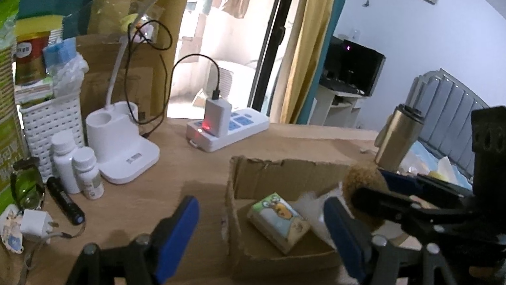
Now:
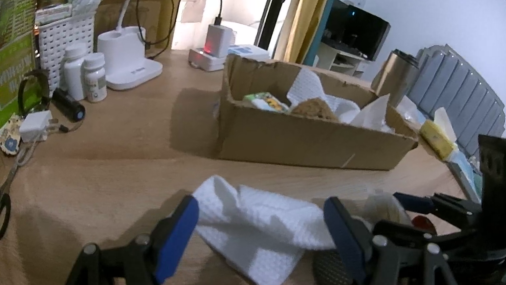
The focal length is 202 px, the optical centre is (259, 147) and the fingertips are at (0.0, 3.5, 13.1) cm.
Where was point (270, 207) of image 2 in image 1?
out of view
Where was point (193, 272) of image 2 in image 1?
out of view
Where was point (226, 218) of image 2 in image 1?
out of view
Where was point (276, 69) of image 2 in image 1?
[284, 167]
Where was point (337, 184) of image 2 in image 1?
[345, 282]
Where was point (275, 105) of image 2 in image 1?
[285, 213]
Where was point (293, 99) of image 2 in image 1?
[304, 202]
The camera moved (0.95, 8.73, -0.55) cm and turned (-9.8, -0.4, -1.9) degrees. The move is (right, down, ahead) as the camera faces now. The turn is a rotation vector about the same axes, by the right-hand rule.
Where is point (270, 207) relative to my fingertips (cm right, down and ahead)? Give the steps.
Match in image 1: out of view, so can't triangulate
Estimated depth ≈ 12.9 cm
Right of the camera ≈ 0.7 cm
Down from the camera ≈ 4.0 cm
From the fingertips = (right, down, depth) - fingertips = (0.7, 4.0, 12.9) - (0.0, 3.5, 13.1) = (0.7, 0.5, -0.2) cm
Would closing now pinch that exact spot? yes
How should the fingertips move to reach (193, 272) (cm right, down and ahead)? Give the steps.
Match in image 1: out of view, so can't triangulate
Estimated depth ≈ 11.1 cm
Right of the camera ≈ -4.4 cm
Down from the camera ≈ 8.4 cm
From the fingertips = (right, down, depth) - fingertips = (-4.4, 8.4, 11.1) - (0.0, 3.5, 13.1) = (-4.4, 4.9, -2.0) cm
Would closing now pinch that exact spot? no
